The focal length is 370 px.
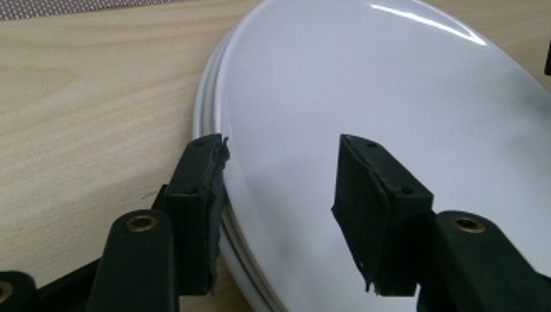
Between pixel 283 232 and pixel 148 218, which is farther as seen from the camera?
pixel 283 232

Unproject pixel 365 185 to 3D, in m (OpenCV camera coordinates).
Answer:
(0.020, 0.006, 0.082)

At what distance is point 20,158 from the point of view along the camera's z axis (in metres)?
0.118

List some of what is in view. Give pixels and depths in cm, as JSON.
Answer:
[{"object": "plate", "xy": [400, 83], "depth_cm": 20.0}]

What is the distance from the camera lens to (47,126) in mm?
127

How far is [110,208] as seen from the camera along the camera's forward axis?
12.2 centimetres

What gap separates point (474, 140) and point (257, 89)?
0.426 ft

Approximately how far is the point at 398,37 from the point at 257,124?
114mm

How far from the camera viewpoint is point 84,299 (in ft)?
0.213

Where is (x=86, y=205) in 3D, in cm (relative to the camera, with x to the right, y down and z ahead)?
(-6.4, 1.7, 12.0)

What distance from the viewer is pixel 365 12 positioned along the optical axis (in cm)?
19.2

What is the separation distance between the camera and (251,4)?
20.1 cm

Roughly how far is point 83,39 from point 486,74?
213mm

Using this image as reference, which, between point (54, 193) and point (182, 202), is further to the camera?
point (54, 193)

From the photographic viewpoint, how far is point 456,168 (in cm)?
19.1

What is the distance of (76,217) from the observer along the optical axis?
0.117 metres

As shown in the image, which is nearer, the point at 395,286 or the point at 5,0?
the point at 395,286

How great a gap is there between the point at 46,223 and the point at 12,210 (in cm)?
1.1
